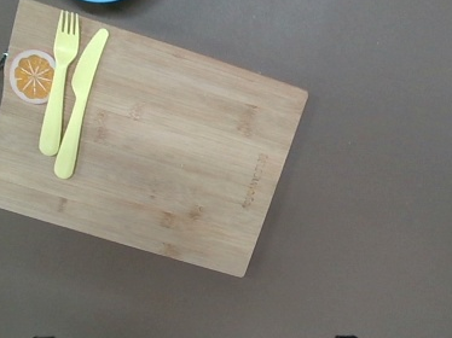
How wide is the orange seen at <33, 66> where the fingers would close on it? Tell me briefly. 4.4 centimetres wide.
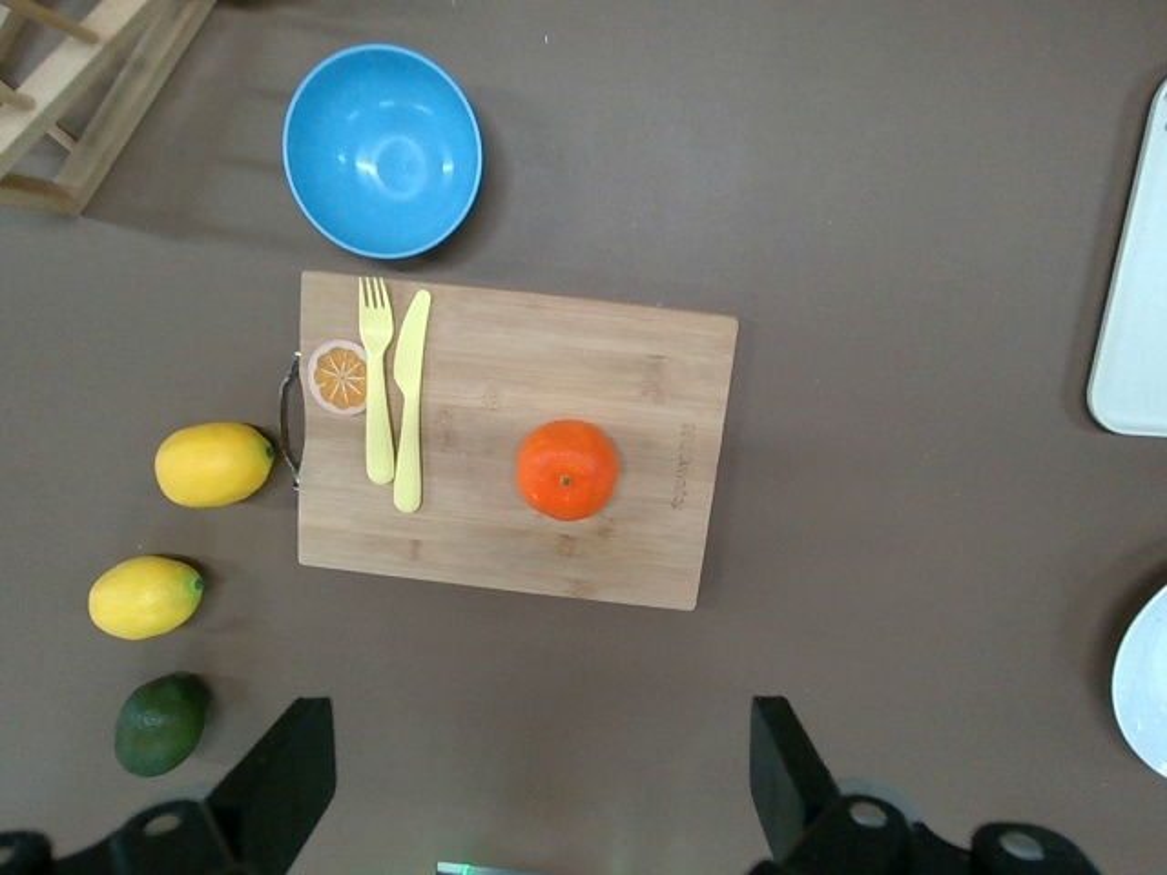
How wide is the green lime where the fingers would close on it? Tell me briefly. 6.2 centimetres wide.
